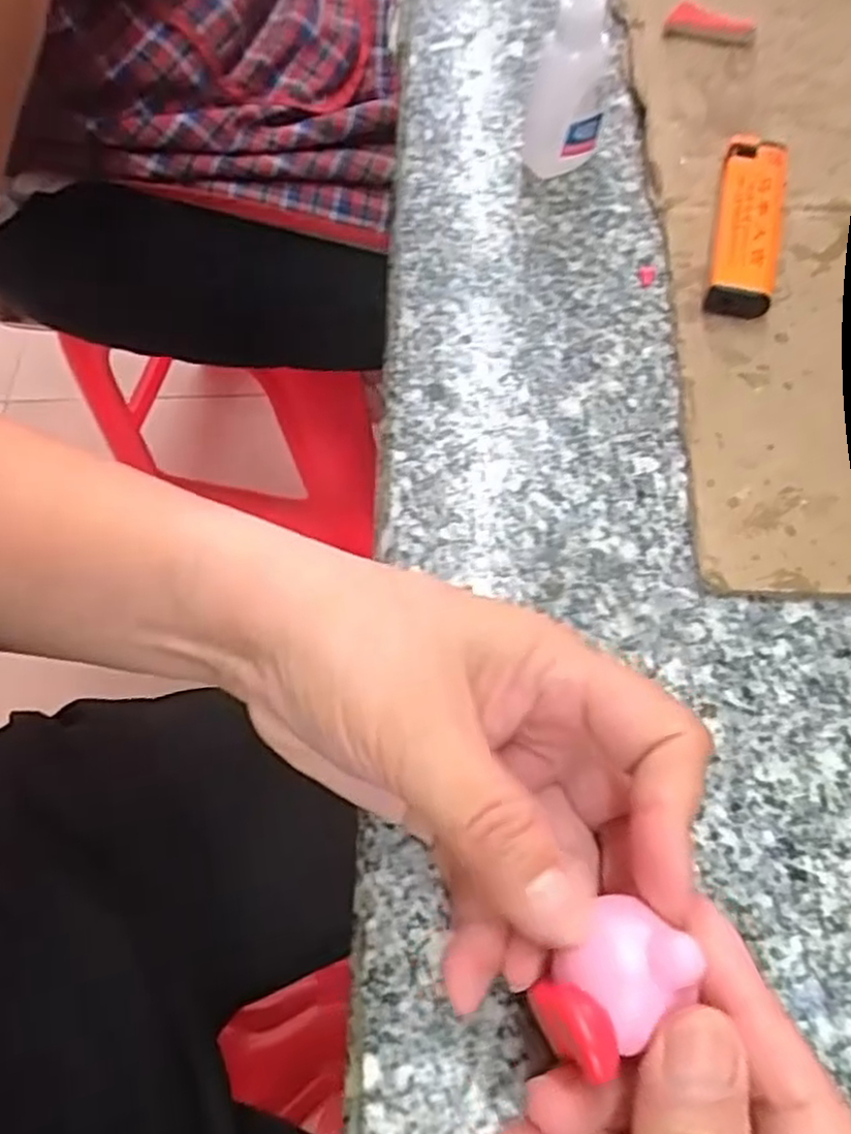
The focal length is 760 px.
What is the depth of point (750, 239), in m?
0.283
